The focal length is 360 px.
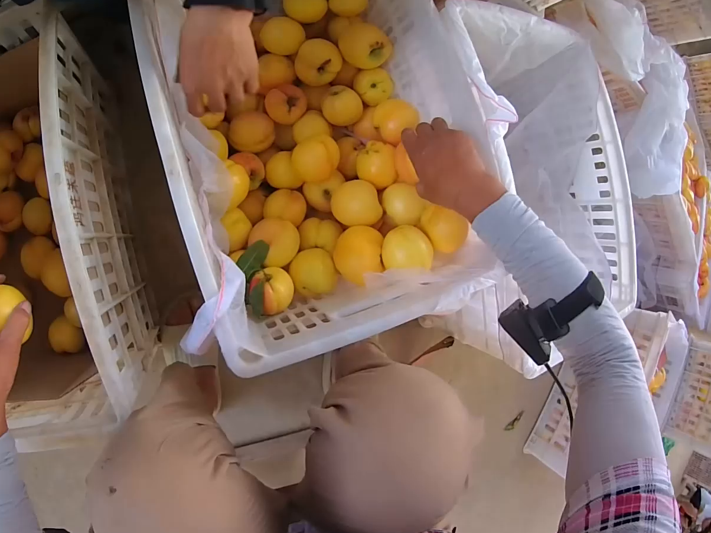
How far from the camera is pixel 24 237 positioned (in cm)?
39.0

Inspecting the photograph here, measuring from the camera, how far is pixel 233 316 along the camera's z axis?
31.3 centimetres

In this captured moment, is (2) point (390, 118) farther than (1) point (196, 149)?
Yes

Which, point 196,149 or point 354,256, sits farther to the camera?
point 354,256

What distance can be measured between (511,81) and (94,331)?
0.72m

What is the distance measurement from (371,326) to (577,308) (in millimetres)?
201

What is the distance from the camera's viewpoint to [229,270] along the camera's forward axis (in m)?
0.31

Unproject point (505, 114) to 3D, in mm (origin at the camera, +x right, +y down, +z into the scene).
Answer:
(182, -176, 373)

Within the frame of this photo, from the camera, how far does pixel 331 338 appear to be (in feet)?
1.12

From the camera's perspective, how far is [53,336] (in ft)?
1.36

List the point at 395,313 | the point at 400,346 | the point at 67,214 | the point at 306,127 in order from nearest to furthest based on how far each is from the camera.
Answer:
the point at 67,214
the point at 395,313
the point at 306,127
the point at 400,346

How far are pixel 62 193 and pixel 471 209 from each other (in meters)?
0.37

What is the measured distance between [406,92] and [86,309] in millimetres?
479

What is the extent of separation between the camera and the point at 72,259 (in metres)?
0.24

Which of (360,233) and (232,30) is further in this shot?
(360,233)

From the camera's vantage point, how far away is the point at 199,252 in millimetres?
293

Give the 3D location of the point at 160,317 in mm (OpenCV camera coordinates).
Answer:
(-317, 82, 526)

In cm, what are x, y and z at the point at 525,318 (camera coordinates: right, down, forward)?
(17.2, 4.8, 33.1)

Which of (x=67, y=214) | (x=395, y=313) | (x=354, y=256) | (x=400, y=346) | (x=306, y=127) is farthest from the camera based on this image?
(x=400, y=346)

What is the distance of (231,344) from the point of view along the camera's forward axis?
0.31 metres

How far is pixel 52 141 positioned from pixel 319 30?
16.19 inches

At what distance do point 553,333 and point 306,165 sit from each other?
346 mm

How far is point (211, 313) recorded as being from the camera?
0.965 feet
